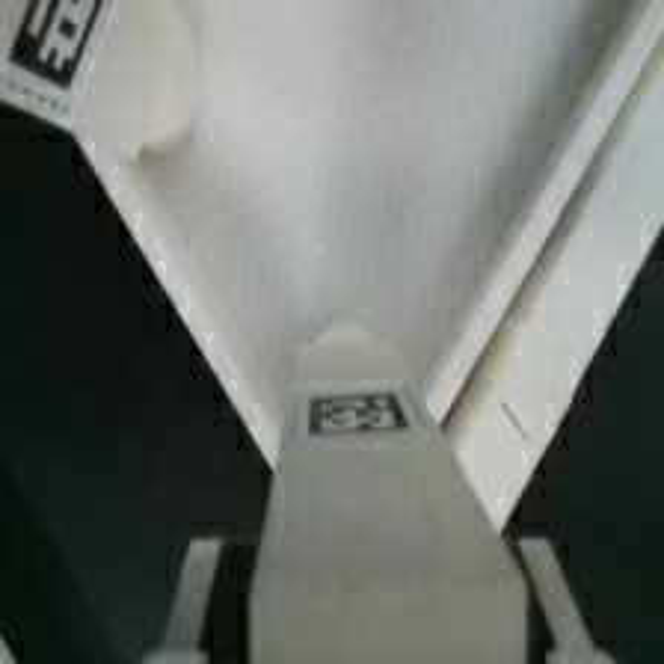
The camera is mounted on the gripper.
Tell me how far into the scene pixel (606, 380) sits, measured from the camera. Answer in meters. 0.180 m
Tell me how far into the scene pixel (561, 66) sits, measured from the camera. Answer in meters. 0.175 m
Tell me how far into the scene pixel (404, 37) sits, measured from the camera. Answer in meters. 0.180 m
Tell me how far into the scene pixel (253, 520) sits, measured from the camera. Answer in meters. 0.194 m
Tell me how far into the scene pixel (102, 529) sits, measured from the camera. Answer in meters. 0.200 m
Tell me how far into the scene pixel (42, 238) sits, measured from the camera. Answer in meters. 0.198 m
